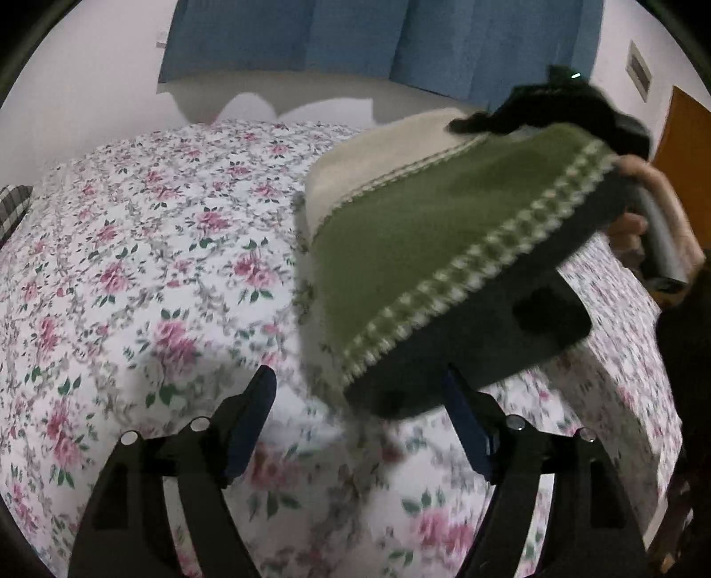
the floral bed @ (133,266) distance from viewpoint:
192 mm.
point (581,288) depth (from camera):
329 mm.
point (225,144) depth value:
410 mm.
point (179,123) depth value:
525 mm.
